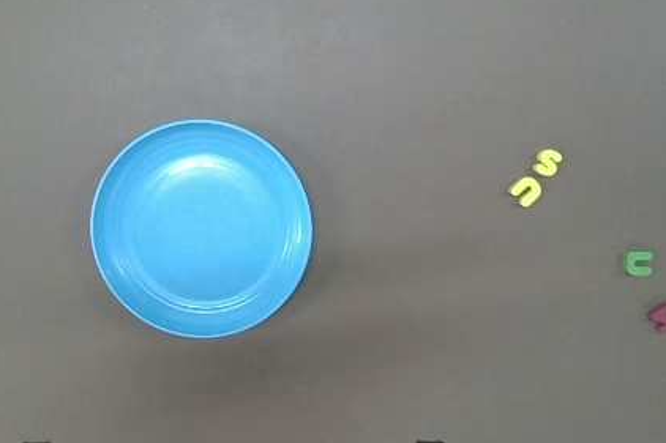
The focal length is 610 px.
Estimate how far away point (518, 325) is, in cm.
58.6
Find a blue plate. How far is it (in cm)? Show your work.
Pixel: (201, 216)
Edge pixels: (90, 228), (311, 228)
Apparent span = 311 - 90 = 221 px
True span ~ 19.7 cm
Depth = focal length * true span / apparent span = 610 * 19.7 / 221 = 54.4 cm
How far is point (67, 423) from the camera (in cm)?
59.3
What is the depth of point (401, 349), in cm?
58.8
